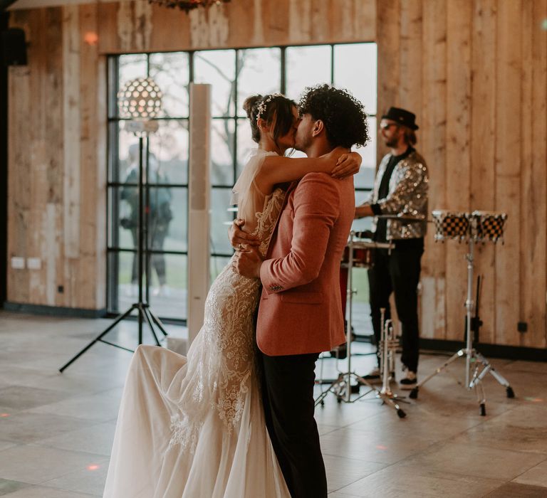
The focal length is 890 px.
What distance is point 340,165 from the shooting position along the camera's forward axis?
108 inches

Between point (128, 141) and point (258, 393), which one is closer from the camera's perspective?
point (258, 393)

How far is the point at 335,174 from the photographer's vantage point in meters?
2.74

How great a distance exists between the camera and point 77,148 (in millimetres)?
9094

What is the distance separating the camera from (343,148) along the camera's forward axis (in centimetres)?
284

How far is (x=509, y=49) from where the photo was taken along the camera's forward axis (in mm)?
7031

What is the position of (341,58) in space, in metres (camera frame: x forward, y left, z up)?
(7.89, -0.60, 1.69)

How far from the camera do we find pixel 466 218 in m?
5.50

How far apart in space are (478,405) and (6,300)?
5.93m

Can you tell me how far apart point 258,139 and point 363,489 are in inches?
66.6

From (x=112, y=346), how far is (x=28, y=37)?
3.76 metres

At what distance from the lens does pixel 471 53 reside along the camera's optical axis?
283 inches

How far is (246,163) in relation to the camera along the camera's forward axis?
2984 mm

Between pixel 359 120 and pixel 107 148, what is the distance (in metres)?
6.61

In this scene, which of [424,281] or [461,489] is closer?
[461,489]

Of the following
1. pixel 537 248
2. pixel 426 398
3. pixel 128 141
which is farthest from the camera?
pixel 128 141

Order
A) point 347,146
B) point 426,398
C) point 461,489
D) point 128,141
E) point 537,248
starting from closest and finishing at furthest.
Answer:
point 347,146 → point 461,489 → point 426,398 → point 537,248 → point 128,141

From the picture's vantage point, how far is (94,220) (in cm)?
904

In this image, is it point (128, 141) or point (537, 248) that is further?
point (128, 141)

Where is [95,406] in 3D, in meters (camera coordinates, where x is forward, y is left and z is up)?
(5.42, 1.09, -0.96)

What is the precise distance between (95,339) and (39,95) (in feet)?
12.4

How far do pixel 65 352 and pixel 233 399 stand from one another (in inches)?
178

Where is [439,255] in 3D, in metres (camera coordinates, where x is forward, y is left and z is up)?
(7.36, -1.37, -0.06)
